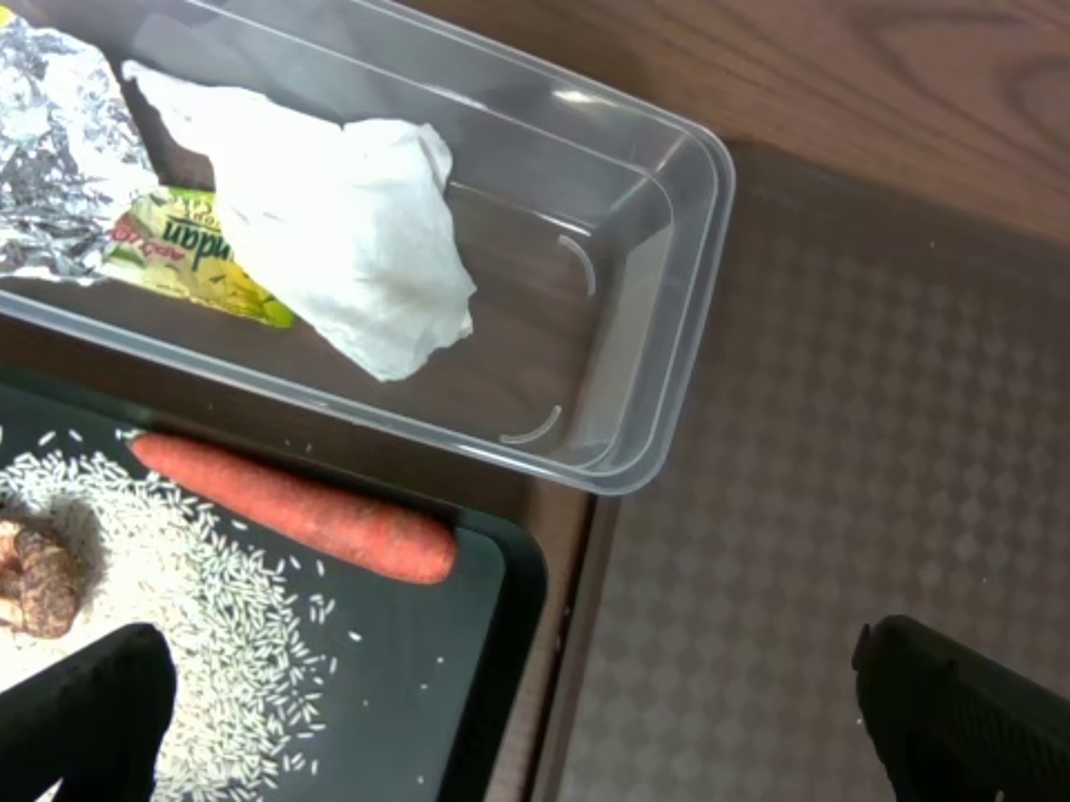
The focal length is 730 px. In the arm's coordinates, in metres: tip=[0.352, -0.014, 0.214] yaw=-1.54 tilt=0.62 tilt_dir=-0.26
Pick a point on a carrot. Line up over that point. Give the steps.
Carrot: pixel (371, 533)
Where the gripper would land: (416, 550)
Offset right in the picture: about -0.018 m
Offset up in the picture: about 0.008 m
Picture right, in the arm's axes = (cos(yaw), sin(yaw)) = (cos(-1.54), sin(-1.54)) = (0.031, -1.000)
Picture up, in the arm's axes = (-sin(yaw), cos(yaw)) = (1.000, 0.031)
Move = offset right * picture right + offset up * picture up = -0.018 * (0.031, -1.000) + 0.008 * (1.000, 0.031) = (0.007, 0.018) m
Target = tip + move = (0.352, -0.014) + (0.007, 0.018) = (0.359, 0.004) m
Length of the move = sqrt(0.007^2 + 0.018^2) = 0.019 m
Lined up before moving (within 0.02 m)? 0.019 < 0.02, so yes
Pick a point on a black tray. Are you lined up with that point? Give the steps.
Black tray: pixel (435, 660)
Where the gripper would land: (416, 550)
Offset right in the picture: about 0.011 m
Offset up in the picture: about -0.047 m
Picture right, in the arm's axes = (cos(yaw), sin(yaw)) = (cos(-1.54), sin(-1.54)) = (0.031, -1.000)
Picture up, in the arm's axes = (-sin(yaw), cos(yaw)) = (1.000, 0.031)
Move = offset right * picture right + offset up * picture up = 0.011 * (0.031, -1.000) + (-0.047) * (1.000, 0.031) = (-0.047, -0.012) m
Target = tip + move = (0.352, -0.014) + (-0.047, -0.012) = (0.305, -0.026) m
Length of the move = sqrt((-0.047)^2 + (-0.012)^2) = 0.049 m
Lined up (within 0.02 m)? 0.049 >= 0.02, so no
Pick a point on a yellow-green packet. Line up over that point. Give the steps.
Yellow-green packet: pixel (168, 255)
Where the gripper would land: (416, 550)
Offset right in the picture: about -0.101 m
Offset up in the picture: about 0.116 m
Picture right, in the arm's axes = (cos(yaw), sin(yaw)) = (cos(-1.54), sin(-1.54)) = (0.031, -1.000)
Picture up, in the arm's axes = (-sin(yaw), cos(yaw)) = (1.000, 0.031)
Move = offset right * picture right + offset up * picture up = -0.101 * (0.031, -1.000) + 0.116 * (1.000, 0.031) = (0.113, 0.105) m
Target = tip + move = (0.352, -0.014) + (0.113, 0.105) = (0.465, 0.091) m
Length of the move = sqrt(0.113^2 + 0.105^2) = 0.154 m
Lined up before moving (within 0.02 m)? 0.154 >= 0.02, so no
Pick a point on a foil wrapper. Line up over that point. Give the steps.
Foil wrapper: pixel (59, 174)
Where the gripper would land: (416, 550)
Offset right in the picture: about -0.144 m
Offset up in the picture: about 0.145 m
Picture right, in the arm's axes = (cos(yaw), sin(yaw)) = (cos(-1.54), sin(-1.54)) = (0.031, -1.000)
Picture up, in the arm's axes = (-sin(yaw), cos(yaw)) = (1.000, 0.031)
Move = offset right * picture right + offset up * picture up = -0.144 * (0.031, -1.000) + 0.145 * (1.000, 0.031) = (0.141, 0.148) m
Target = tip + move = (0.352, -0.014) + (0.141, 0.148) = (0.493, 0.134) m
Length of the move = sqrt(0.141^2 + 0.148^2) = 0.204 m
Lined up before moving (within 0.02 m)? 0.204 >= 0.02, so no
